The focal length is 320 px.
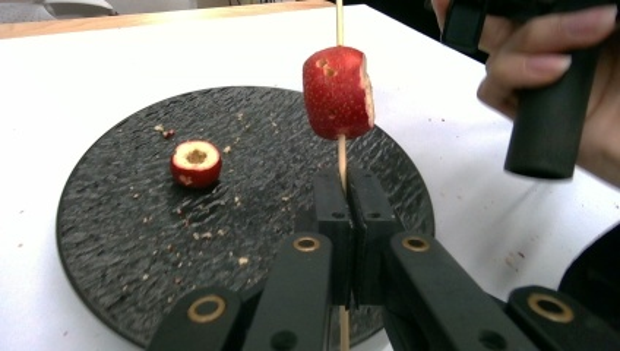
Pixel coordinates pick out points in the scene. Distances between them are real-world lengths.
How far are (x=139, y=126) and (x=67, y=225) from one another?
0.084 metres

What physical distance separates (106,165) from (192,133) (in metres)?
0.060

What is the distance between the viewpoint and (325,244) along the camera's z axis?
7.0 cm

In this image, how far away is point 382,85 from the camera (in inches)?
13.87

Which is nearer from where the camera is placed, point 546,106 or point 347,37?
point 546,106

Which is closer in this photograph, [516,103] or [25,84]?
[516,103]

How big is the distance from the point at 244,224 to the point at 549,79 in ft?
0.520

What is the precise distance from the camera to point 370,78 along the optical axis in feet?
1.183

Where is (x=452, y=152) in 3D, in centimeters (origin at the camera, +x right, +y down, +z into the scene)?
(12.5, -2.0, 28.0)

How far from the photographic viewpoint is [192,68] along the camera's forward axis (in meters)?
0.317

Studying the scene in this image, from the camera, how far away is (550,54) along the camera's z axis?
124mm

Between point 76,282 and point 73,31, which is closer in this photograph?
point 76,282

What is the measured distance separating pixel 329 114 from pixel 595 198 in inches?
11.56

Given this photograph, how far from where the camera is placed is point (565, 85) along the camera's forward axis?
0.123 meters

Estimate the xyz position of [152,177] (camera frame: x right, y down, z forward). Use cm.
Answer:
(-9.5, 0.1, 19.1)

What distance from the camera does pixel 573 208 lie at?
0.817ft

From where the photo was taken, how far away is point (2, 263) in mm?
155
